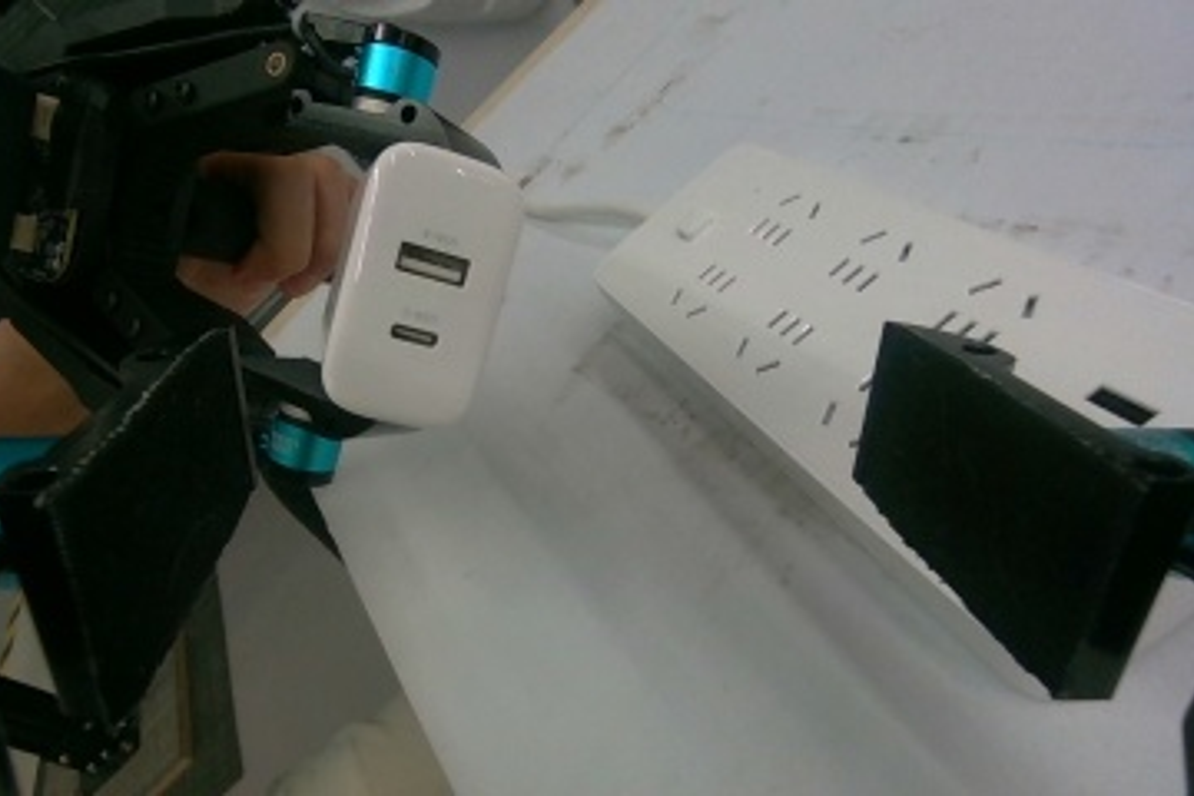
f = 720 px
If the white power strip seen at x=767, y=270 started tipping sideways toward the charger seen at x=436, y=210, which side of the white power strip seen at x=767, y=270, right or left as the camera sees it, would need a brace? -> left
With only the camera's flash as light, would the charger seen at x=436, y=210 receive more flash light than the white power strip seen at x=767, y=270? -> yes
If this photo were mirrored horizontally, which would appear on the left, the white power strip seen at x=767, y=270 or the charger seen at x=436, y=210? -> the white power strip
